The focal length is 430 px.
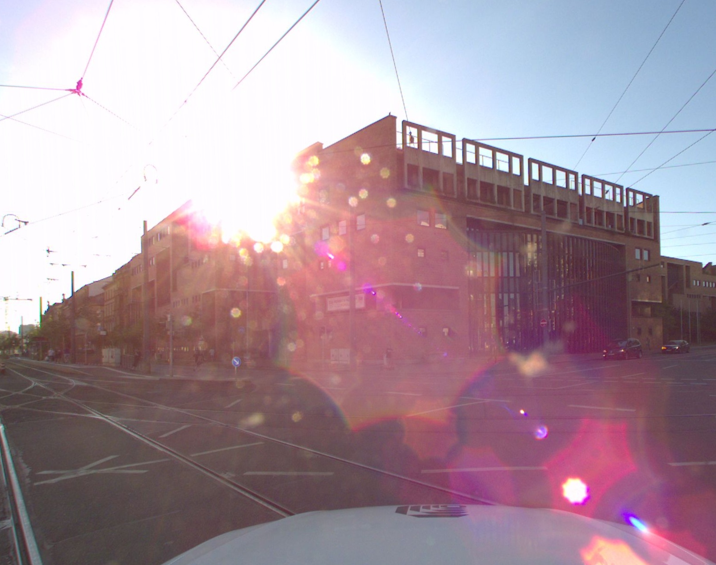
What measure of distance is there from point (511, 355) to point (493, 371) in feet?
53.2

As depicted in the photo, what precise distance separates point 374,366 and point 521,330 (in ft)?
49.7

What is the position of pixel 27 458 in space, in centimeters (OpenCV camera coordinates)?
(-472, 256, 685)

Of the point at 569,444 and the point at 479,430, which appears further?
the point at 479,430

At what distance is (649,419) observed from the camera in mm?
7115

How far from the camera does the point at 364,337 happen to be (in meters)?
37.5

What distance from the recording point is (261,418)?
9404 mm

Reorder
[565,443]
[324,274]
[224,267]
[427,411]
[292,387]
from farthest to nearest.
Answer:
1. [224,267]
2. [324,274]
3. [292,387]
4. [427,411]
5. [565,443]

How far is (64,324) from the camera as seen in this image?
52.1 m

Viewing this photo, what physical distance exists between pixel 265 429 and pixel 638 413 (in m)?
7.30

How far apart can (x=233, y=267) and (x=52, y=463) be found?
50233 millimetres

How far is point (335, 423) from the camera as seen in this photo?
8409 millimetres

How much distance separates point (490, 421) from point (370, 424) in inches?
90.2

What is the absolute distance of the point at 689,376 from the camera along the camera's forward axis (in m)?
14.8

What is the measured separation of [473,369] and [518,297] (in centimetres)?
1922

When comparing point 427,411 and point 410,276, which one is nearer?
point 427,411

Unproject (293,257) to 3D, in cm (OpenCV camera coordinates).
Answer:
(-634, -241, 4757)

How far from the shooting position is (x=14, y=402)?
14847mm

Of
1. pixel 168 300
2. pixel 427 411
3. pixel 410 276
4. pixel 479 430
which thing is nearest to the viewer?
pixel 479 430

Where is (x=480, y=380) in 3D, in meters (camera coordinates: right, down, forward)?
(5.14, 3.97, 17.19)

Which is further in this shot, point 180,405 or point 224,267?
point 224,267

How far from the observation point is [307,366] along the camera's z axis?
38.0 meters

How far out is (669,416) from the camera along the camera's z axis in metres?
7.27
